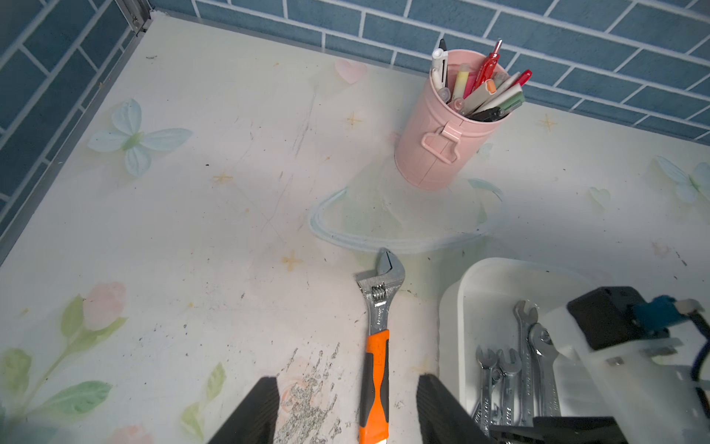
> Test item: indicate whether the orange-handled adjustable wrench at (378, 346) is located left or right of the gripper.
Right
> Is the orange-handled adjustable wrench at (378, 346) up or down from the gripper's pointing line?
Down
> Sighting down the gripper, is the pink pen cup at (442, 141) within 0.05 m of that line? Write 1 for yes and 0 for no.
0
